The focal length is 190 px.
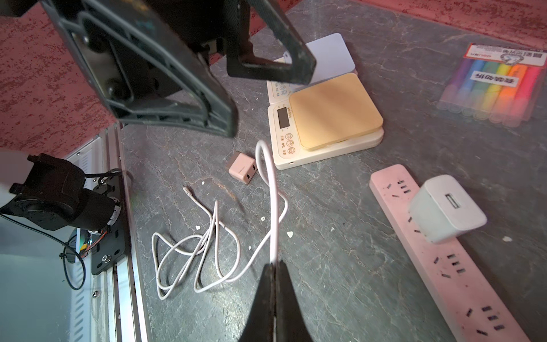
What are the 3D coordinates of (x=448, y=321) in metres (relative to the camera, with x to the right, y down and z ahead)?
(0.173, 0.139, 0.185)

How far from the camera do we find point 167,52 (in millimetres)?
70

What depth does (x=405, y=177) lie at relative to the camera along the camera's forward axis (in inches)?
9.58

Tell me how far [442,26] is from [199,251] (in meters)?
0.604

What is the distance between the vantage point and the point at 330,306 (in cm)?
22.7

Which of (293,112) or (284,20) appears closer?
(284,20)

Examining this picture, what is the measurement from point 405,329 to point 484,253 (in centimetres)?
11.7

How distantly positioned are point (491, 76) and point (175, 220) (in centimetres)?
55.0

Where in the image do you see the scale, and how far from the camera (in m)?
(334,113), 0.313 m

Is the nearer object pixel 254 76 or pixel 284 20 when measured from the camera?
pixel 284 20

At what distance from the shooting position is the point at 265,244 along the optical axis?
0.282 m

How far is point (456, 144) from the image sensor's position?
27.1 cm

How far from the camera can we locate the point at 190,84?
0.077m

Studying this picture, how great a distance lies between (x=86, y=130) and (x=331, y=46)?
26.96 inches

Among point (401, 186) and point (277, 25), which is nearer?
point (277, 25)

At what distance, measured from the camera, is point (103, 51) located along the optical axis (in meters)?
0.087

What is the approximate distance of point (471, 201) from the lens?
0.538ft

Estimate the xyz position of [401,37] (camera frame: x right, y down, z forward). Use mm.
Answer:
(274, -254, 400)

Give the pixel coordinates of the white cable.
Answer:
(274, 207)
